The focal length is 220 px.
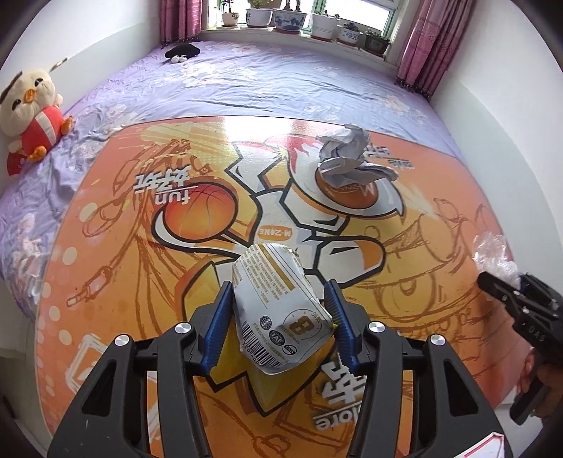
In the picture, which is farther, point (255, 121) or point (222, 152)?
point (255, 121)

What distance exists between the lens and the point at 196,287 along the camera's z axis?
12.5 cm

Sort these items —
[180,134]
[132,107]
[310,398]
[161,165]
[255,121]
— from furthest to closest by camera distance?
[132,107]
[255,121]
[180,134]
[161,165]
[310,398]

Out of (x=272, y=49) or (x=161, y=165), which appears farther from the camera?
(x=272, y=49)

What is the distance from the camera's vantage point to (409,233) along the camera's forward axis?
0.170 metres

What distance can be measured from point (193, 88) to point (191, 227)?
914 millimetres

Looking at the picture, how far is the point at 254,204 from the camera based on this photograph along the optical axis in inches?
6.47

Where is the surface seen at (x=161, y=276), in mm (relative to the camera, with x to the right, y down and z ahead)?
(-78, 29, 125)

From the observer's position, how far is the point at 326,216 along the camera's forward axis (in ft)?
0.548

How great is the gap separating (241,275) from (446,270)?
0.179 metres

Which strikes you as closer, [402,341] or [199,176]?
[402,341]

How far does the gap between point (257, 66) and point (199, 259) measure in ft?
4.024

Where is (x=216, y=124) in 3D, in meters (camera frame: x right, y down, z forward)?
(-0.073, -0.124, 0.219)

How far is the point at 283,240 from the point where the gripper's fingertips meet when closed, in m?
0.036

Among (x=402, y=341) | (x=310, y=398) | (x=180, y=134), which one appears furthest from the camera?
(x=180, y=134)

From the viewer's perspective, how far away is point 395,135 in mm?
758

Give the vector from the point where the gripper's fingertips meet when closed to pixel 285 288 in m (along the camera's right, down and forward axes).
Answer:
(0.002, -0.009, -0.033)

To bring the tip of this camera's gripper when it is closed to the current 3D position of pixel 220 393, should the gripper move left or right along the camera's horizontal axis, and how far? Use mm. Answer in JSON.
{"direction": "left", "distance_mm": 34}

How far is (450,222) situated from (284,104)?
73.9cm

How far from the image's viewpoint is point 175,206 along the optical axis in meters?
0.155

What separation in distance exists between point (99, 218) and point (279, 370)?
0.183 metres

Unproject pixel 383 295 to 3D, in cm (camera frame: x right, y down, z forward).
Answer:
(7.4, 4.5, 13.7)

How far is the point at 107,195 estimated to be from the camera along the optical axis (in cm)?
15.2

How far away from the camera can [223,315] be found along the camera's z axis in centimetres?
9.5

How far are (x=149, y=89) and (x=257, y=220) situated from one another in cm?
106.5

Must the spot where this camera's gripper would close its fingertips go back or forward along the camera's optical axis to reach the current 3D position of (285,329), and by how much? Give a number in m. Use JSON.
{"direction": "back", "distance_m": 0.042}

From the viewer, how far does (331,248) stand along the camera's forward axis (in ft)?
0.501
